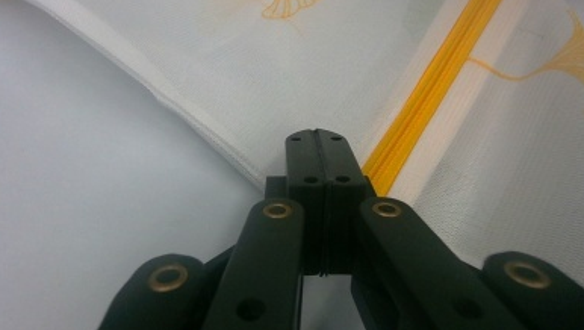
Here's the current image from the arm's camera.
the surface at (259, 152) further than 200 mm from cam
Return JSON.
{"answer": false}
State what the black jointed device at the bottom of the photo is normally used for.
gripping and picking up objects
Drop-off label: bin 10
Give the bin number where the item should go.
bin 10
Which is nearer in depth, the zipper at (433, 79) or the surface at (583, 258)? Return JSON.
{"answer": "surface at (583, 258)"}
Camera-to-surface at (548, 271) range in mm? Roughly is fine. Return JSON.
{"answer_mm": 56}
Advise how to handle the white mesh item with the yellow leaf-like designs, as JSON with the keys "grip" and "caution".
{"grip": "pinch gently by the edge seam", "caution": "avoid snagging or tearing the mesh"}
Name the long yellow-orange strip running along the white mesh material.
a zipper
